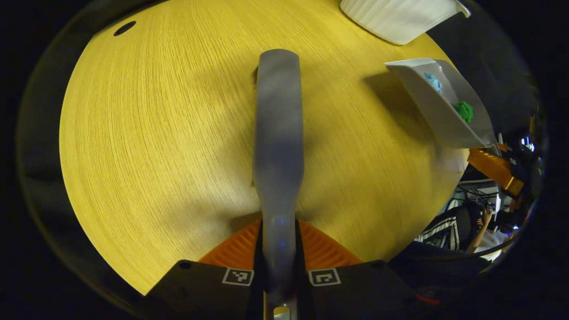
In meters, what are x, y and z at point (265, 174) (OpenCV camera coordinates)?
(-0.011, 0.010, 0.102)

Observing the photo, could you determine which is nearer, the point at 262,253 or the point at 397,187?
the point at 262,253

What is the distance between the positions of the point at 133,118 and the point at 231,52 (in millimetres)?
119

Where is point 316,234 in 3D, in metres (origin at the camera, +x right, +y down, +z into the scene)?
(0.022, 0.059, 0.112)

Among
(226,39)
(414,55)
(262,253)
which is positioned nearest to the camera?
(262,253)

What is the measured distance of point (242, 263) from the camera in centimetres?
7.9

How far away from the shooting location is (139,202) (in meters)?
0.117

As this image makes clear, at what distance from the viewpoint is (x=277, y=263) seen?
0.087 meters

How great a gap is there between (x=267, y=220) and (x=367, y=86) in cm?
17.9

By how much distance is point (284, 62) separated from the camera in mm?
111

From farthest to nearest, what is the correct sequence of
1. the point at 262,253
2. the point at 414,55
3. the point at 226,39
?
1. the point at 414,55
2. the point at 226,39
3. the point at 262,253

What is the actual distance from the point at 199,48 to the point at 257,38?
2.45 inches

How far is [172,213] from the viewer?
124 millimetres

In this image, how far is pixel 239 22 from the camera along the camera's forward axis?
136 millimetres

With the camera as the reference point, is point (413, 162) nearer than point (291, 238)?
No

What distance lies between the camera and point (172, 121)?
0.409 ft

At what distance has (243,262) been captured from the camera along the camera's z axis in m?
0.080

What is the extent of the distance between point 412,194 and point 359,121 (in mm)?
127

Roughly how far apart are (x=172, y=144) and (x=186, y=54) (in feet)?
0.343

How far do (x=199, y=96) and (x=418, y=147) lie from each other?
25.3 centimetres

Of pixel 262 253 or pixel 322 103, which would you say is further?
pixel 322 103

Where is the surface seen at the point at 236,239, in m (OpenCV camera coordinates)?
(-0.031, 0.060, 0.103)

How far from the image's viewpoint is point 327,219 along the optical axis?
5.99 inches
